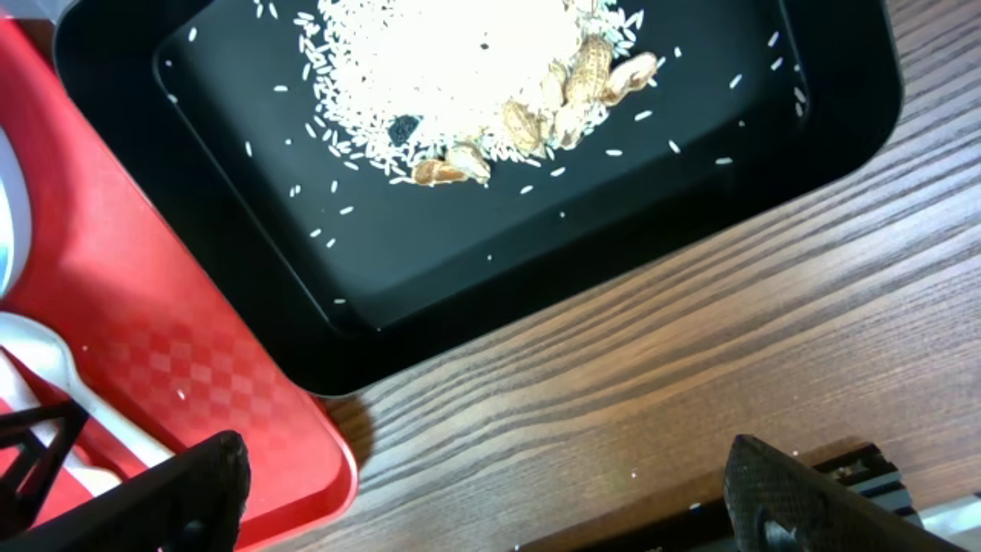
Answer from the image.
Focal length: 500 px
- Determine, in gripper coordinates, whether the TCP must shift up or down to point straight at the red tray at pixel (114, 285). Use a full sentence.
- To aim directly at the red tray at pixel (114, 285), the end effector must shift, in its own frame, down.
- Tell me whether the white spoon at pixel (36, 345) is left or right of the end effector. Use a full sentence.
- Aligning the TCP with the white spoon at pixel (36, 345) requires a shift to the left.
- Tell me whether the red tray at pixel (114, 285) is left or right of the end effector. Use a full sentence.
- Compared with the jaws, the red tray at pixel (114, 285) is off to the left.
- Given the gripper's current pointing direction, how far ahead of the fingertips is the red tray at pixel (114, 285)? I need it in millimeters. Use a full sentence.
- Moving straight along its axis, the tool tip reaches the level of the red tray at pixel (114, 285) after 168 mm.
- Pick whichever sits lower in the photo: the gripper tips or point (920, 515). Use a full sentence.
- In the photo, point (920, 515) appears lower than the gripper tips.
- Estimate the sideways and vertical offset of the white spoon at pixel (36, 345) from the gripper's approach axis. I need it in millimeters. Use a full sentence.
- The sideways and vertical offset from the gripper's axis to the white spoon at pixel (36, 345) is 254 mm to the left and 80 mm down.
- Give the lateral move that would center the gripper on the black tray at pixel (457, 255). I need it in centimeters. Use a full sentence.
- Taken left-right from the claw, the black tray at pixel (457, 255) is located 1.5 cm to the left.
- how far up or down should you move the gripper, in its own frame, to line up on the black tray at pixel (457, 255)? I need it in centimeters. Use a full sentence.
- In the tool frame, the vertical correction needed to align with the black tray at pixel (457, 255) is 2.1 cm down.
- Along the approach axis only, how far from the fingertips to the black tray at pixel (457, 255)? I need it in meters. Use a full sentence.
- Moving straight along its axis, the tool tip reaches the level of the black tray at pixel (457, 255) after 0.154 m.
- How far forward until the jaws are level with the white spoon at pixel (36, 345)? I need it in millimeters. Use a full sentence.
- Only counting the approach direction, the white spoon at pixel (36, 345) is forward of the fingertip plane by 162 mm.
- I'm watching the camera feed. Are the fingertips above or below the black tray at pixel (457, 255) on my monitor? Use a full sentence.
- The fingertips appear below the black tray at pixel (457, 255) in the photo.
